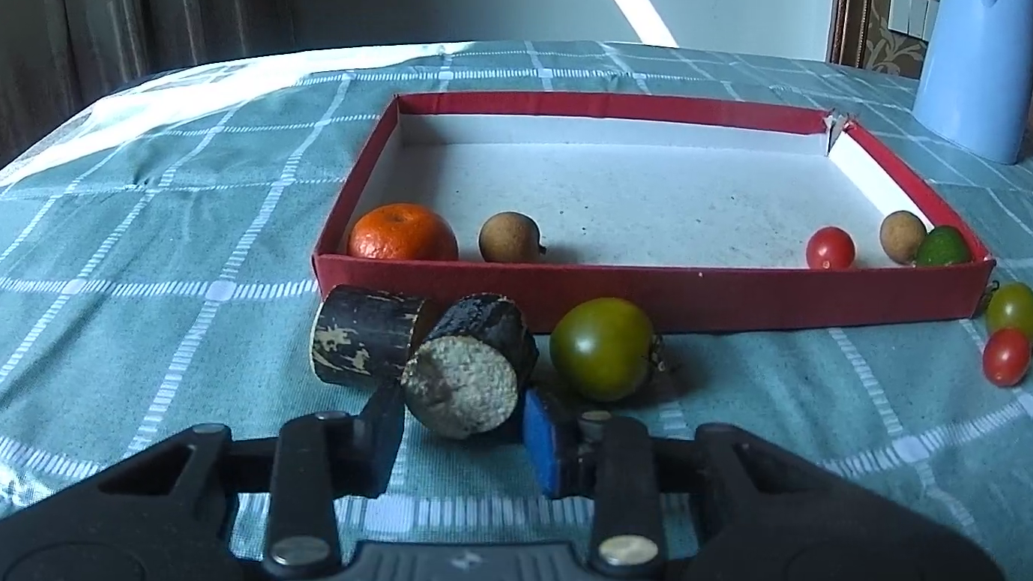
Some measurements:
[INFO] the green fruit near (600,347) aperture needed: 3.3 centimeters
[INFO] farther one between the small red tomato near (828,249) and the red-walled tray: the red-walled tray
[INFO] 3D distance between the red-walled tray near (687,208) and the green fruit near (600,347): 14.9 centimeters
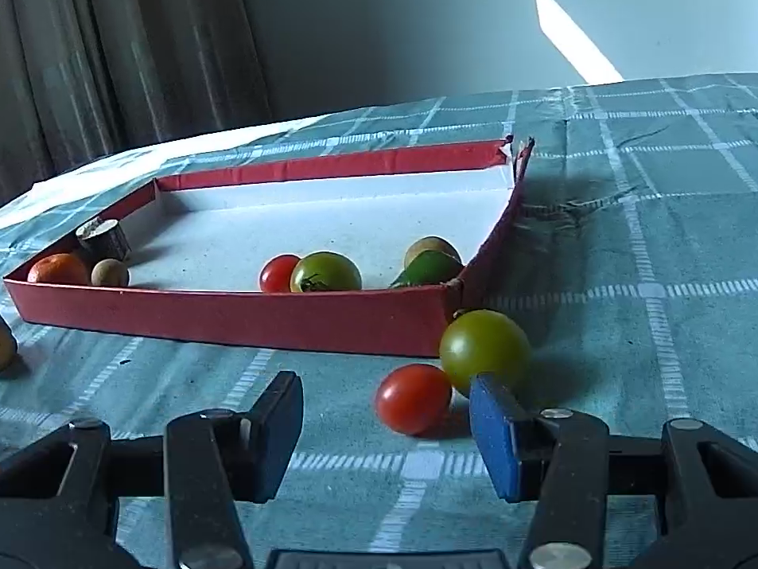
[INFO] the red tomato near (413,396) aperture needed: 2.8 centimeters
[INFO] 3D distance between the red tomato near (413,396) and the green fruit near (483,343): 3.1 centimeters
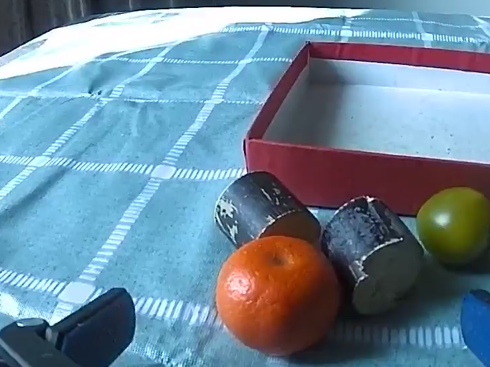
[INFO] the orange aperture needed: 4.2 centimeters
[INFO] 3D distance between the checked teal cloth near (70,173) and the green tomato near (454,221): 21.7 centimeters
